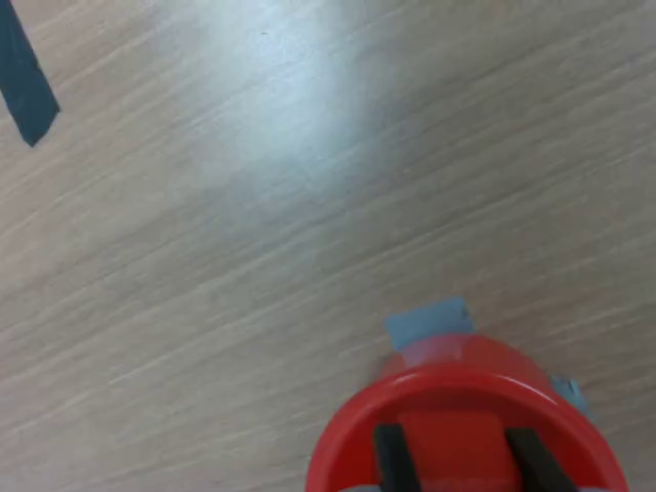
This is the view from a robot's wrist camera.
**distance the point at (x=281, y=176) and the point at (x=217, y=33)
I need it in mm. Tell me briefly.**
About 64 millimetres apart.

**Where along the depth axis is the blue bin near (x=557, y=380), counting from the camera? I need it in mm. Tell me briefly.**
I don't see a blue bin.

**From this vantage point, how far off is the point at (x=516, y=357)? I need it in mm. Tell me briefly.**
Maybe 231 millimetres.

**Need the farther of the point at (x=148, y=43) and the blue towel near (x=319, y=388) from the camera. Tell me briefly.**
I'd need a view that shows the blue towel, and this one doesn't.

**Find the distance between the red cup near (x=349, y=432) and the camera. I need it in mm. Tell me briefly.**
Maybe 192 millimetres.

